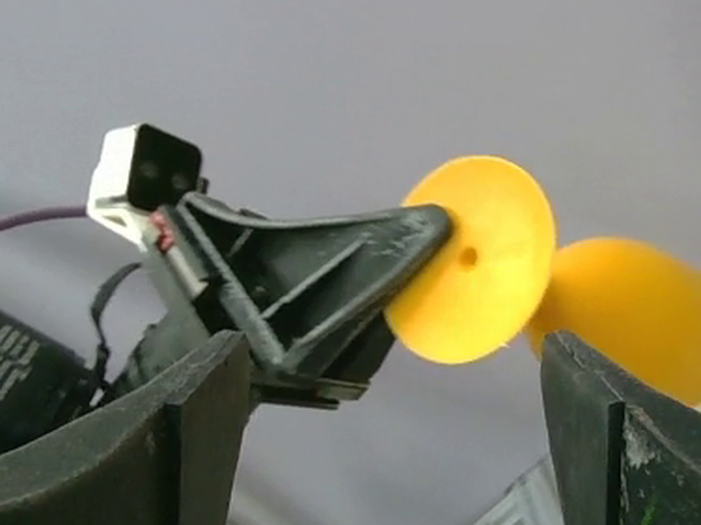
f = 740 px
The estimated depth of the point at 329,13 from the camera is 0.562 meters.
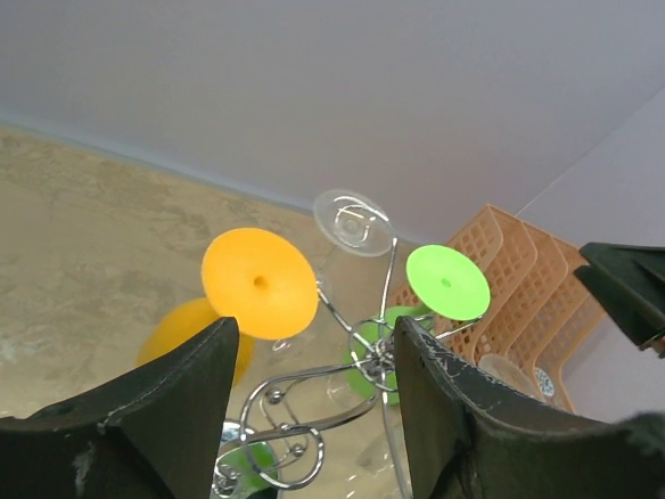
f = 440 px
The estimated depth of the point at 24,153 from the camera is 0.639 meters.
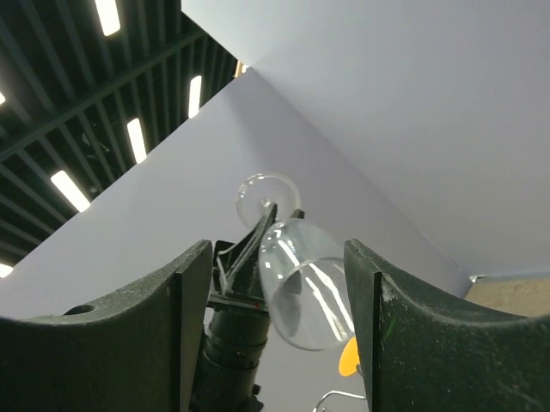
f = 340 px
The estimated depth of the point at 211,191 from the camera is 0.914 meters.
